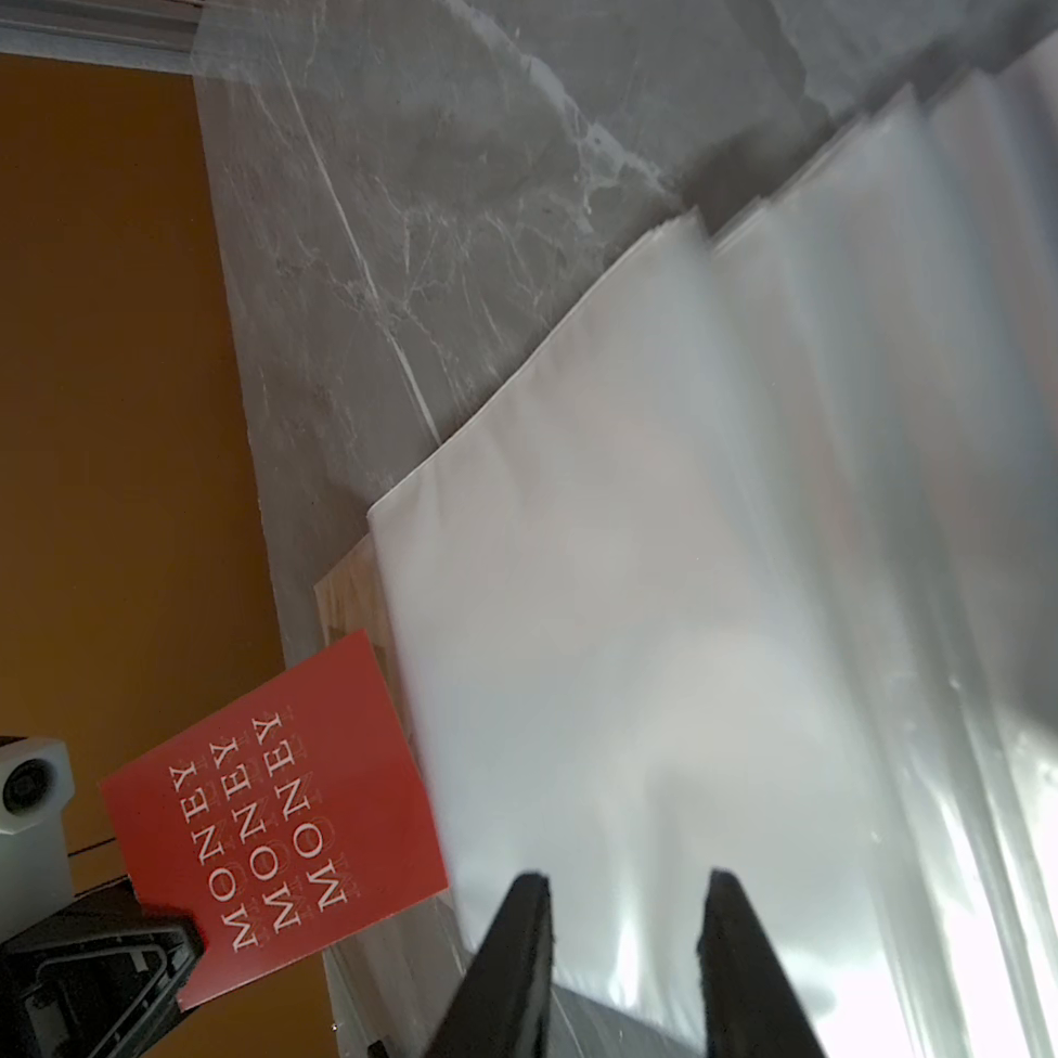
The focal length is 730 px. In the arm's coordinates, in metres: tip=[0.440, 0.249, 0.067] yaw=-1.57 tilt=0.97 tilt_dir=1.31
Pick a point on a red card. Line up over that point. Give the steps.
Red card: at (271, 816)
Spot straight below the gripper: (847, 788)
Error right in the picture ≈ -0.210 m
Error up in the picture ≈ -0.108 m
Picture right, in the arm's axes = (cos(yaw), sin(yaw)) = (cos(-1.57), sin(-1.57)) = (0.001, -1.000)
Picture up, in the arm's axes = (-sin(yaw), cos(yaw)) = (1.000, 0.001)
Move = error right × picture right + error up × picture up = -0.210 × (0.001, -1.000) + (-0.108) × (1.000, 0.001) = (-0.108, 0.210) m
Goal = tip + move = (0.440, 0.249) + (-0.108, 0.210) = (0.332, 0.459) m
Distance to move = √((-0.108)² + 0.210²) = 0.236 m
Lined up already (within 0.02 m)? 0.236 ≥ 0.02, so no
